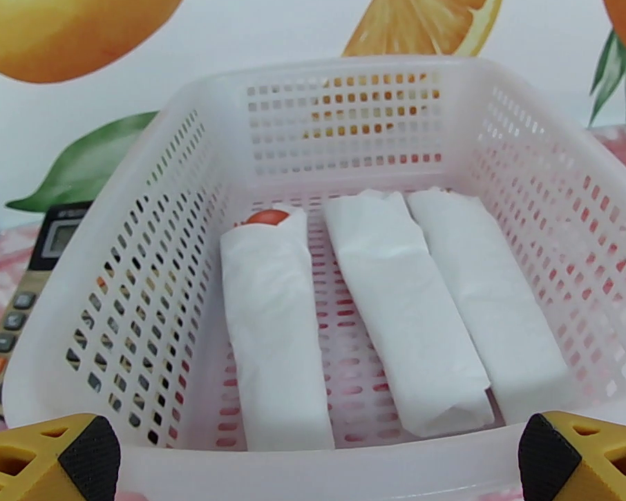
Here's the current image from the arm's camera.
As for the spot at pixel [453, 387] and the spot at pixel [535, 116], the farther away is the spot at pixel [535, 116].
The distance from the spot at pixel [613, 229] to the spot at pixel [351, 25] is 311 mm.
The distance separating the spot at pixel [287, 109] and the spot at pixel [65, 229] is roughly 197 mm.
